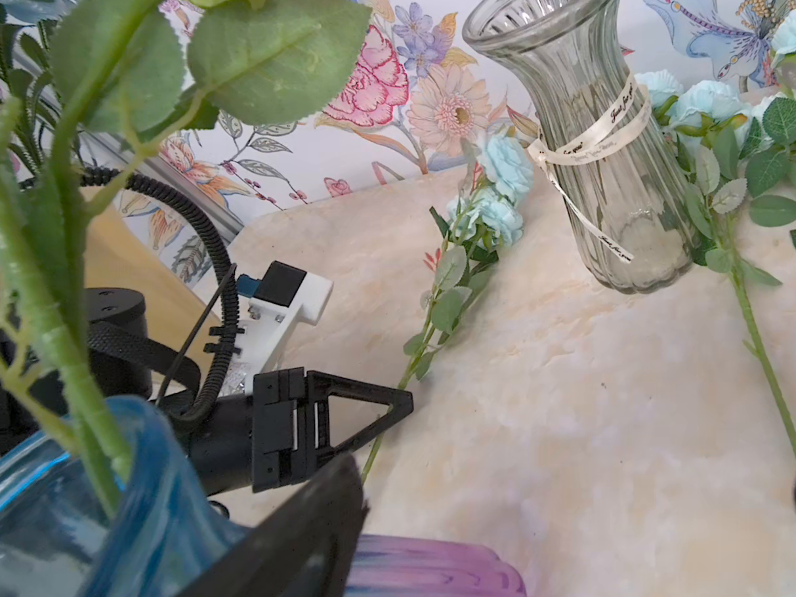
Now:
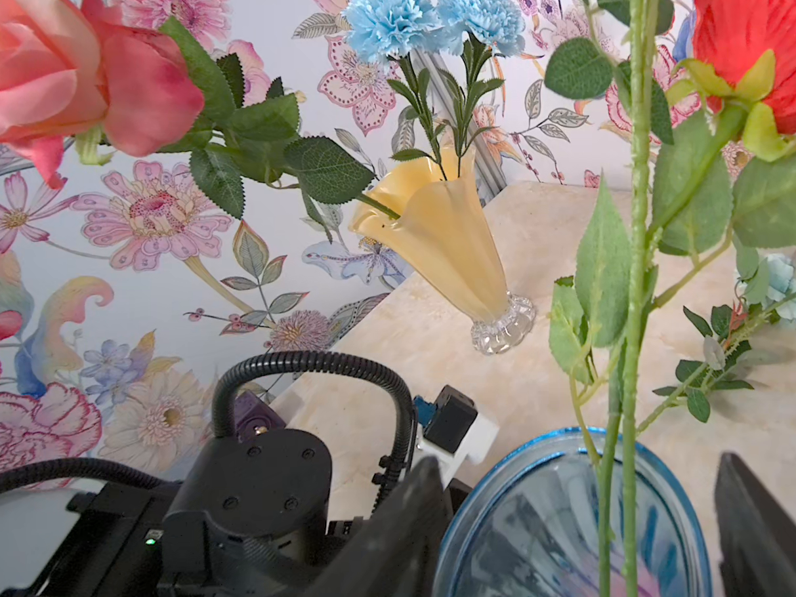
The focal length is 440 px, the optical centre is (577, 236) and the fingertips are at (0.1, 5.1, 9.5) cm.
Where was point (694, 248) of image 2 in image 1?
[130, 128]
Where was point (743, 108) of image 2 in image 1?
out of view
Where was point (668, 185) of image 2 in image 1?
[86, 61]
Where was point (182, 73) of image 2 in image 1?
out of view
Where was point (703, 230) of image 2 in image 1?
[145, 106]
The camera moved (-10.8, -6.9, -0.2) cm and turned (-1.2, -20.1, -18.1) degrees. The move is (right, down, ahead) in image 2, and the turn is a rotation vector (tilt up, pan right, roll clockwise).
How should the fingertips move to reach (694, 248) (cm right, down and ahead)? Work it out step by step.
In image 1: (130, 128)
Lens distortion: small
Without the rotation = (130, 128) rotated by (1.2, 20.1, 18.1) degrees = (406, 57)
Shift in x = 406 - 694 = -288 px
Pixels from centre = 406 - 577 = -171 px
Depth = (focal length · move right - pixels from centre · move ahead) / shift = (440 · (-10.8) - (-171) · (-0.2)) / (-288) = (-4752 - 34.2) / (-288) = -4786.2 / (-288) = 16.6 cm
Right of the camera = (x - centre x) · depth / focal length = (694 - 577) · 16.6 / 440 = 4.4 cm
Down from the camera = (y - centre y) · depth / focal length = (248 - 236) · 16.6 / 440 = 0.5 cm
Offset = (right, down, depth) - fingertips = (4.4, 0.5, 16.6) - (0.1, 5.1, 9.5) = (4.3, -4.6, 7.1) cm
Between the fingers? no
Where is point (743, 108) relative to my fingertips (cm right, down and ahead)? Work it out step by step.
In image 1: out of view, so can't triangulate
Depth ≈ 16.8 cm
Right of the camera ≈ 6.4 cm
Down from the camera ≈ -4.5 cm
Offset = (right, down, depth) - fingertips = (6.4, -4.5, 16.8) - (0.1, 5.1, 9.5) = (6.3, -9.6, 7.3) cm
Between the fingers? no
